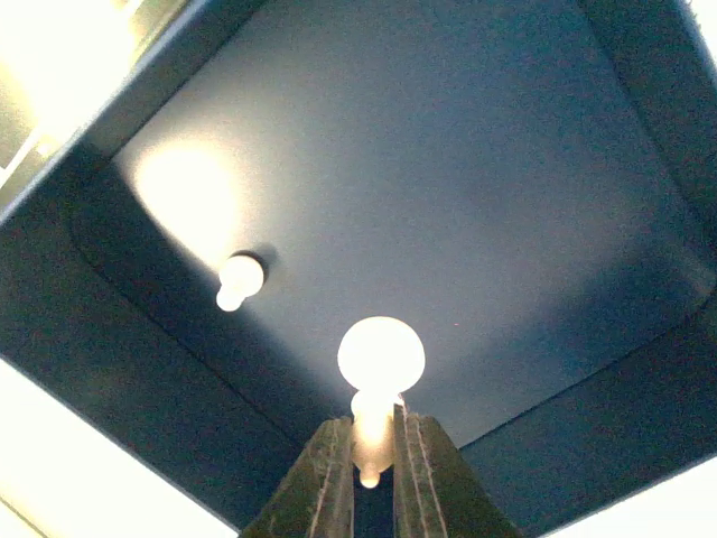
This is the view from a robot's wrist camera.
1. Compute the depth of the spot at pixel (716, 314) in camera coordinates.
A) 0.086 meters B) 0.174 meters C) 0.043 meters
B
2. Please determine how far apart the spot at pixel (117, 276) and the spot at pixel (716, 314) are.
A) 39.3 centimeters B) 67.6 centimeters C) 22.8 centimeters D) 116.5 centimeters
C
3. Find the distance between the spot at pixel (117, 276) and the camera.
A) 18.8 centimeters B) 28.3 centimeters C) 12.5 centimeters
A
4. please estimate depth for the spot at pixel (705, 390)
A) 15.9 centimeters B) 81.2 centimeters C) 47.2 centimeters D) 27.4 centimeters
A
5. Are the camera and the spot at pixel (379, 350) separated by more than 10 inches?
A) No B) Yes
A
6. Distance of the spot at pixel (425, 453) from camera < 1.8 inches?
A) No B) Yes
A
